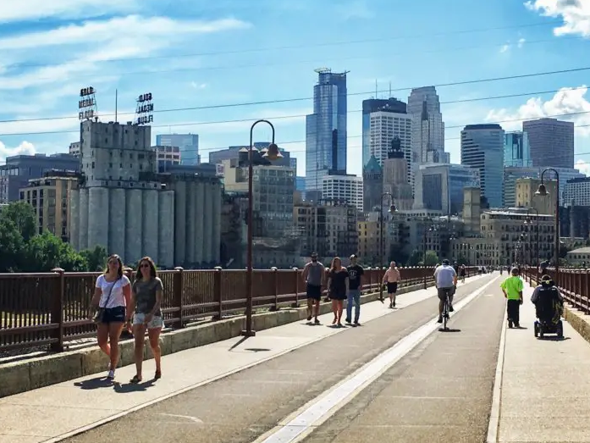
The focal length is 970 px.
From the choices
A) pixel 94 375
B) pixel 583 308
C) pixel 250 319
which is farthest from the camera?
pixel 583 308

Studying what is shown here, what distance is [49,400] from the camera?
489 inches

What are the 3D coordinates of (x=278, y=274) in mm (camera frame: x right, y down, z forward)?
(-481, 1576, 29098)

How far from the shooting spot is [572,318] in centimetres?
2793

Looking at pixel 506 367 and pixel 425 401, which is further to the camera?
pixel 506 367

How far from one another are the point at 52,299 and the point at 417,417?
6.16 metres

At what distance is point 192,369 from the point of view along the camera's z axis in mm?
16240

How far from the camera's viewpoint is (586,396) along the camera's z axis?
42.9 ft

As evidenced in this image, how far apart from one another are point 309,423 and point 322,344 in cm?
1045

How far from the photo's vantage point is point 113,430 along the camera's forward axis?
34.2 feet

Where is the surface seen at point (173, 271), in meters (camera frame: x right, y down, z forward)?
(-2.47, 1.02, 19.82)

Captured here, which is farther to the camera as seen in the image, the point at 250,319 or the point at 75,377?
the point at 250,319

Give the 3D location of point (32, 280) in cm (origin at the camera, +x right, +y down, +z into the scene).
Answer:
(-378, 85, 1404)

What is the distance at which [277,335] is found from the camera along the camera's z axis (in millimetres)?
24077

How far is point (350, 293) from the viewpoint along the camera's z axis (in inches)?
1132

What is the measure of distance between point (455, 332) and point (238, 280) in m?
5.91

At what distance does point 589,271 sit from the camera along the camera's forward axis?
88.1ft

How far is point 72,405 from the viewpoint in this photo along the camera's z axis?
1209 centimetres

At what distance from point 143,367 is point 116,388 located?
8.78 ft

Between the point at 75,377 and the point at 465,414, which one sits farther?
the point at 75,377

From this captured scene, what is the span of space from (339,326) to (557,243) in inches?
1062

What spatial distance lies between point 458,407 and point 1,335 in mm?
6095

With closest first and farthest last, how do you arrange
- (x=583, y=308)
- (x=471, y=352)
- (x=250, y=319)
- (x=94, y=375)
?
(x=94, y=375) < (x=471, y=352) < (x=250, y=319) < (x=583, y=308)
